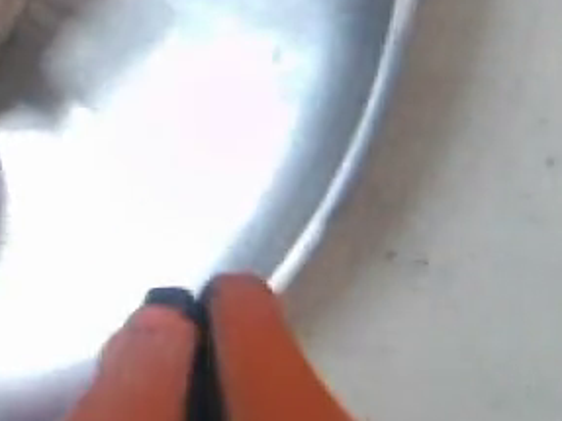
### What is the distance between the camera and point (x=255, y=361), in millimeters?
Around 97mm

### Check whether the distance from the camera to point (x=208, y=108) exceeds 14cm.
Yes

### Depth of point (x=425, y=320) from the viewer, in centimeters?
Around 20.8cm

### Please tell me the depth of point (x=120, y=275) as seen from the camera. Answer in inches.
Around 9.0in

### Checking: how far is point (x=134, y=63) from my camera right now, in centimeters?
Around 22.2cm

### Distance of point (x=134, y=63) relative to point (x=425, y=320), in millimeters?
Around 87mm

